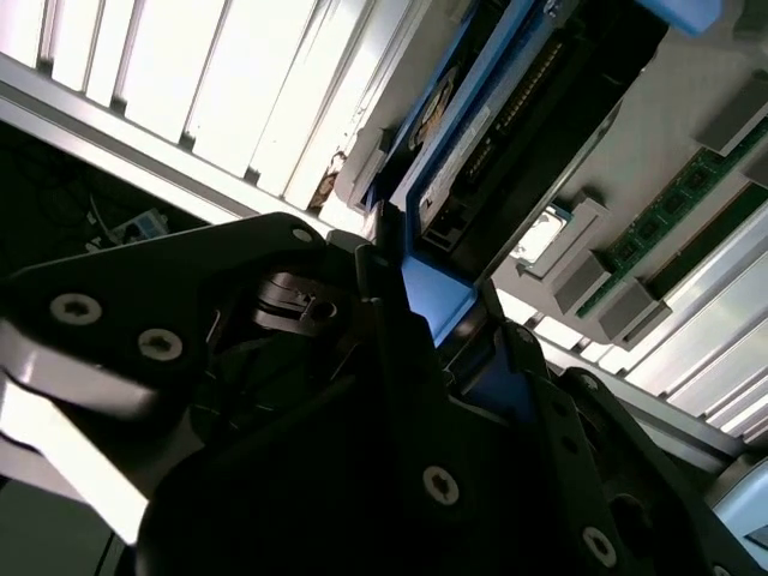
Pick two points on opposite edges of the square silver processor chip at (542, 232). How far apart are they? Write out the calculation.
Real size ≈ 3.4 cm
Edges: (520, 259), (561, 210)
Apparent size = √((561 - 520)² + (259 - 210)²) = 64 px
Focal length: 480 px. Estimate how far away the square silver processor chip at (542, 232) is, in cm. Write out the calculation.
Depth = focal length × real size / apparent size = 480 × 3.4 / 64 = 25.5 cm
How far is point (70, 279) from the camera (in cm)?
7.0
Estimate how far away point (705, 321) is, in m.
0.31
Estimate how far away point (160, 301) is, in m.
0.07
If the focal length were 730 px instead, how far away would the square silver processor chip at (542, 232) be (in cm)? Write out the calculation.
Depth = focal length × real size / apparent size = 730 × 3.4 / 64 = 38.8 cm
